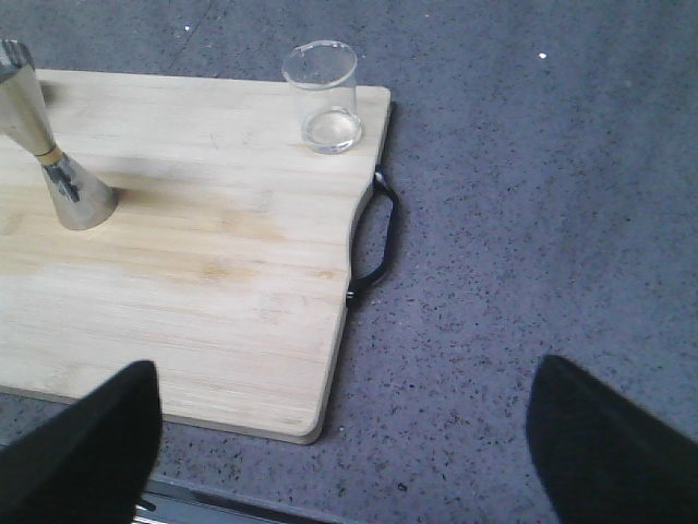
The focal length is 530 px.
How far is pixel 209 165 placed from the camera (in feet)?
1.270

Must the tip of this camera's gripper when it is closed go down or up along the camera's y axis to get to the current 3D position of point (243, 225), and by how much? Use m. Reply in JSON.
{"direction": "up", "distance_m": 0.049}

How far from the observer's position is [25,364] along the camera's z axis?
11.88 inches

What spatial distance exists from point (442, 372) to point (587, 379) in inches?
7.82

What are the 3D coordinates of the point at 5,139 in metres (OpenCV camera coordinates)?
(-0.264, -0.085, 0.409)

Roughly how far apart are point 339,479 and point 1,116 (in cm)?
26.2

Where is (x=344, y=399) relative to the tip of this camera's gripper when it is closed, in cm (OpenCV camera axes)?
(-0.6, 4.9, 17.5)

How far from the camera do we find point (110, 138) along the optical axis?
41.2 centimetres

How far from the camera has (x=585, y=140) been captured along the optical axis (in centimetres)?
39.5

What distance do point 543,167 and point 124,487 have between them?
351 mm

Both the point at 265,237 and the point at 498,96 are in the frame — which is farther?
the point at 498,96

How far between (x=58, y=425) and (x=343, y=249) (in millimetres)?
252

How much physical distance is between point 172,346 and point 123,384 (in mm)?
211

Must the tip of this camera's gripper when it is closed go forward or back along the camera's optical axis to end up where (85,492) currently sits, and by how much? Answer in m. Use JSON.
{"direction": "back", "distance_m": 0.032}

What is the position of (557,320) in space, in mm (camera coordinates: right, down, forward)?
(118, 40, 311)

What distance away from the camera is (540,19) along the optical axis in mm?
490

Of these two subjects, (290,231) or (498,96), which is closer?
(290,231)

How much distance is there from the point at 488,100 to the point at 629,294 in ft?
0.630

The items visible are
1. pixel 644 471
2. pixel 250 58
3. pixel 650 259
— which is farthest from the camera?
pixel 250 58

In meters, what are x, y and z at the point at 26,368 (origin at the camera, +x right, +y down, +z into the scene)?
(-0.182, 0.065, 0.300)

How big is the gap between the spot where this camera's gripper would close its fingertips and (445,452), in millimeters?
175

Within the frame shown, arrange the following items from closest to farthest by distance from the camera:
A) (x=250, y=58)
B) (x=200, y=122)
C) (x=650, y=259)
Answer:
1. (x=650, y=259)
2. (x=200, y=122)
3. (x=250, y=58)

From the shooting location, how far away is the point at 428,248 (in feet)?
1.145

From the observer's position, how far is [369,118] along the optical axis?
402 millimetres

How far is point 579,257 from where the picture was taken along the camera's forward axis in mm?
336

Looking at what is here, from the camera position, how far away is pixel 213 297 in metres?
0.319

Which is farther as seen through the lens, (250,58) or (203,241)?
(250,58)
